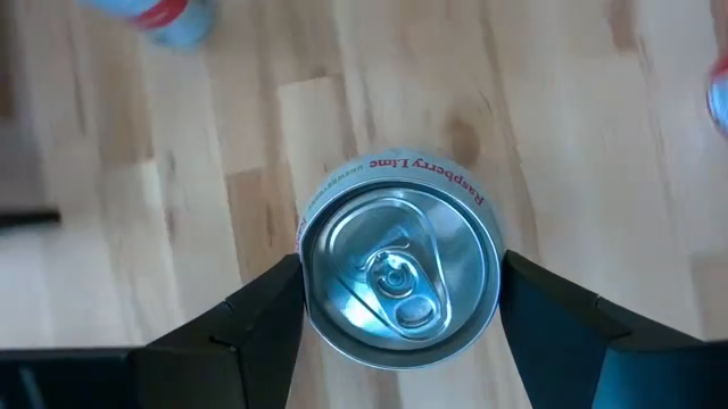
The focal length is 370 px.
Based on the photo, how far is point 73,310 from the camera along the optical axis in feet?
0.802

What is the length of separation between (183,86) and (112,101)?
5.1cm

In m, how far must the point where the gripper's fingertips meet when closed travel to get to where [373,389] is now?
0.151

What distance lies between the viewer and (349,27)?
0.232 metres

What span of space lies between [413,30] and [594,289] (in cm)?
19.2

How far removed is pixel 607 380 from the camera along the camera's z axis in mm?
61

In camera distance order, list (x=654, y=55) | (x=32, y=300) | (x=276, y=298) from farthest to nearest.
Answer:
1. (x=32, y=300)
2. (x=654, y=55)
3. (x=276, y=298)

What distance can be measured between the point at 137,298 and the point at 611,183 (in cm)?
30.7

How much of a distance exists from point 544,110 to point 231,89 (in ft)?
0.644

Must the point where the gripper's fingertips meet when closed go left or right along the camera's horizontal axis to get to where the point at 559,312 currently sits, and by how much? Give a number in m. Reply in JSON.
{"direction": "right", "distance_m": 0.028}

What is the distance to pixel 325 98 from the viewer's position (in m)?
0.233

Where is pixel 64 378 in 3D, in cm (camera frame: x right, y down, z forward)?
(-2.9, 1.7, 3.5)

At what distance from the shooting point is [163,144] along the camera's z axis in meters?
0.241

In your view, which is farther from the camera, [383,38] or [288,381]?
[383,38]

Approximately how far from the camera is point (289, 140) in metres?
0.234

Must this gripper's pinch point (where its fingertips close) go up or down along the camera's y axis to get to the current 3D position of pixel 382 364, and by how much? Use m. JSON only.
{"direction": "down", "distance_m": 0.024}

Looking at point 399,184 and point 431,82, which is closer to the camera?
point 399,184

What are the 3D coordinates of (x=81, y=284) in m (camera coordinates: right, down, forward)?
(-0.191, 0.052, 0.244)

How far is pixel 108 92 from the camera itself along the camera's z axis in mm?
245

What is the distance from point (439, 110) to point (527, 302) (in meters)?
0.164

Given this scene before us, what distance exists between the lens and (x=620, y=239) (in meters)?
0.217

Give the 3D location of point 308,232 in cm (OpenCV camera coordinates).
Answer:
(-1.5, 0.6, 9.7)

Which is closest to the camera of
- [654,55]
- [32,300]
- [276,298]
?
[276,298]

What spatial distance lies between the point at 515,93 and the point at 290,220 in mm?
159

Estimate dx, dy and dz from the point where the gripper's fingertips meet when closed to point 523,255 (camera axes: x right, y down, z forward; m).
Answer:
(0.085, 0.009, 0.112)

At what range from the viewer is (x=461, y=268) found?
95mm
